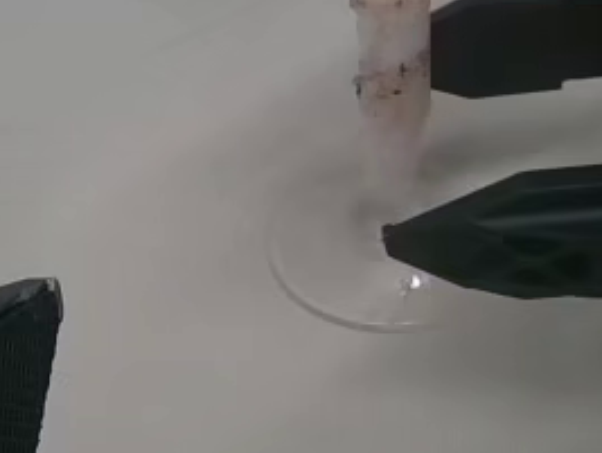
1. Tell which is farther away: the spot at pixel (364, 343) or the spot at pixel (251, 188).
the spot at pixel (251, 188)
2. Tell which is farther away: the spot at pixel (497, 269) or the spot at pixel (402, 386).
the spot at pixel (402, 386)
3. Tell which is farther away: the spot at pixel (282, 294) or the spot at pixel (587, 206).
the spot at pixel (282, 294)
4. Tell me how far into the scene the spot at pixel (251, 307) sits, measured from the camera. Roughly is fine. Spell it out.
twenty-three centimetres
